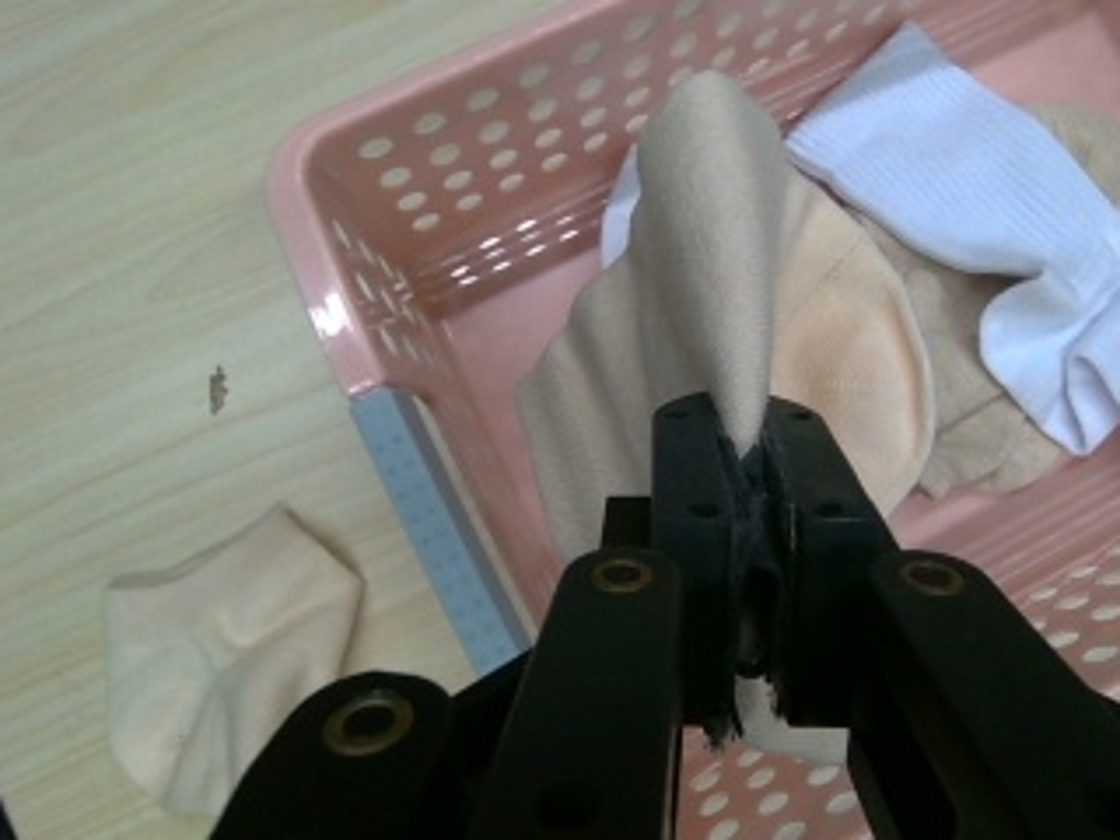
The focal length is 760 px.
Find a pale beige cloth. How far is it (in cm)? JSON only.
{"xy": [229, 621], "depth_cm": 24.6}
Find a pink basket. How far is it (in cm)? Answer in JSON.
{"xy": [439, 183], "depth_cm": 22.3}
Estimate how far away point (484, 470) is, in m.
0.225
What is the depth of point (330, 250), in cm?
17.8
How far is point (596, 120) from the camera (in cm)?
23.5
